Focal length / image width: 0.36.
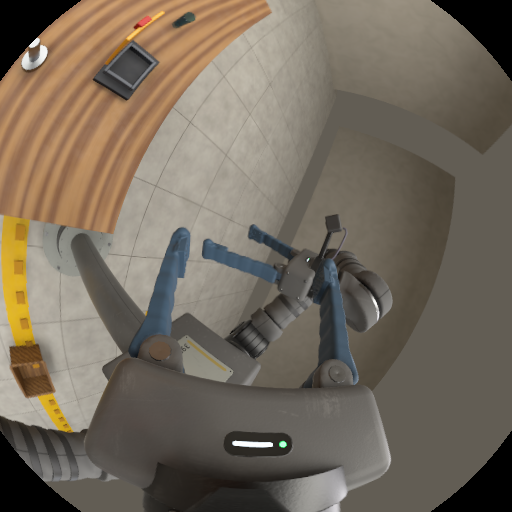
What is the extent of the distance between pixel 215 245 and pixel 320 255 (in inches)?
6.38

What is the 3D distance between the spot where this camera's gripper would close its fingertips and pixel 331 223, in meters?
0.14

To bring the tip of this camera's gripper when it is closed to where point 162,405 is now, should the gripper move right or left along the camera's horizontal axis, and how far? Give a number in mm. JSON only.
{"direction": "left", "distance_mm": 25}

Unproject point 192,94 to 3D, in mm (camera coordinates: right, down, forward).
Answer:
(-506, -1286, 1031)

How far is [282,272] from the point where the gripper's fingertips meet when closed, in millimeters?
97

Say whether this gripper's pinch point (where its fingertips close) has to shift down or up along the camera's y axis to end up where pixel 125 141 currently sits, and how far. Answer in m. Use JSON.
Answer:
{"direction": "up", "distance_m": 0.271}

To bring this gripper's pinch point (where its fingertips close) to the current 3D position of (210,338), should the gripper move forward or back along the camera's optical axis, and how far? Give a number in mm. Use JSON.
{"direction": "forward", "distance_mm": 277}

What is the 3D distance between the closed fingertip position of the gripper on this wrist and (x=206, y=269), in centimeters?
226.7

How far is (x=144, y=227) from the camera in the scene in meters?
1.31

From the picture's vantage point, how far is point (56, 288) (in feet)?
2.43

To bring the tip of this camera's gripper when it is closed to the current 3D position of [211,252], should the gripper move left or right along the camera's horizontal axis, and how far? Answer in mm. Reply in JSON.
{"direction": "left", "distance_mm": 67}

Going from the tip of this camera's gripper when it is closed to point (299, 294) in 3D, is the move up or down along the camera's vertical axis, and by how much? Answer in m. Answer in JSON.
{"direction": "down", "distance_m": 0.053}

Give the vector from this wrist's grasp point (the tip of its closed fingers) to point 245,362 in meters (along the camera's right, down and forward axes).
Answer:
(-0.025, 0.264, 0.236)

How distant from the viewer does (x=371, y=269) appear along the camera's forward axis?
467.1 centimetres

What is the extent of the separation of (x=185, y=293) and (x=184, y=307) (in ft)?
0.77

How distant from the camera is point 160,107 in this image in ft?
1.07

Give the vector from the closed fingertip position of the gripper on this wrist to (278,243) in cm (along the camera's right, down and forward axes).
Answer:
(4.5, -2.5, 18.2)

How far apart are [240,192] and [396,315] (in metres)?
5.42

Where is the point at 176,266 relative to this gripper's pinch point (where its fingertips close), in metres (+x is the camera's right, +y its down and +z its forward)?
(-0.054, 0.006, -0.056)

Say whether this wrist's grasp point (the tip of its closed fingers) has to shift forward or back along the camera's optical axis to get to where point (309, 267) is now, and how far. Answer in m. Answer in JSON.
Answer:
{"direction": "forward", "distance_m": 0.087}
